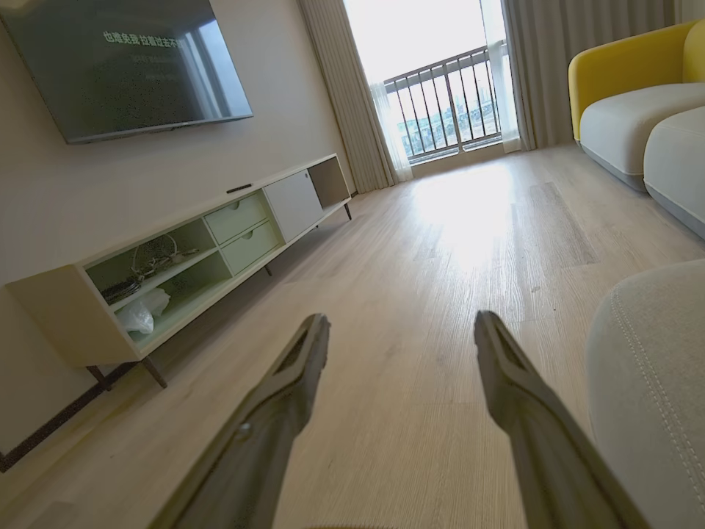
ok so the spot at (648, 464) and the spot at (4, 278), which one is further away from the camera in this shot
The spot at (4, 278).
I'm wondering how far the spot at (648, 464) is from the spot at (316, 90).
About 3.57 meters.
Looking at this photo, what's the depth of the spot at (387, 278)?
About 1.58 meters.
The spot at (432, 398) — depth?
About 0.84 meters.
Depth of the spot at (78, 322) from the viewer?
About 1.29 meters.
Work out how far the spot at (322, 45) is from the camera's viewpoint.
About 3.32 meters.
